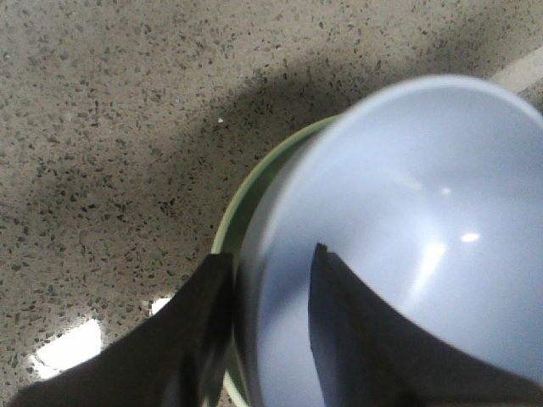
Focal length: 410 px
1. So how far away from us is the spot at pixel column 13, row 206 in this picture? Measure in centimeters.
17.0
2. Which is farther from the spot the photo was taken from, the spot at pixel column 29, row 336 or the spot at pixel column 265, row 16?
spot at pixel column 265, row 16
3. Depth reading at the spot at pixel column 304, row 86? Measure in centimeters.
20.7
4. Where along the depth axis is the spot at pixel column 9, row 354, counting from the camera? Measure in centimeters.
16.9
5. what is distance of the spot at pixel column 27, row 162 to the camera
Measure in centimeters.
17.2
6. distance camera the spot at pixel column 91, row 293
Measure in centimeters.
17.9
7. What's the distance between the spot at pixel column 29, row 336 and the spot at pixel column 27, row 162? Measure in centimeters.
7.1
